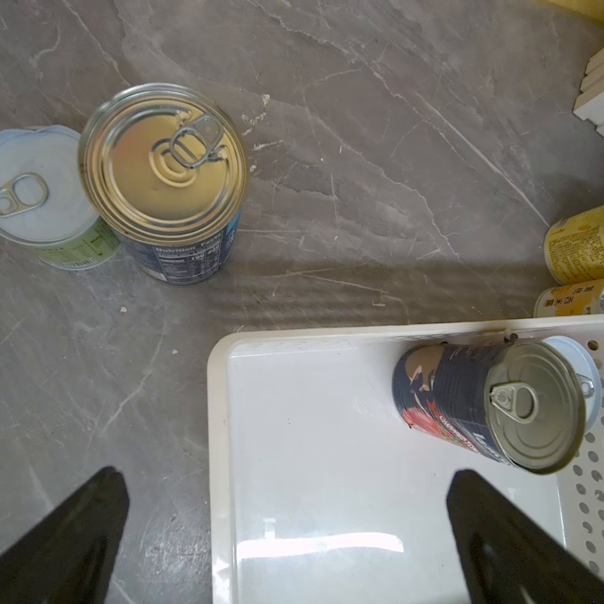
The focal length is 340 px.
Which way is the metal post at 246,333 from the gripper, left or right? Not in this picture
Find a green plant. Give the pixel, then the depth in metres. Green plant not found
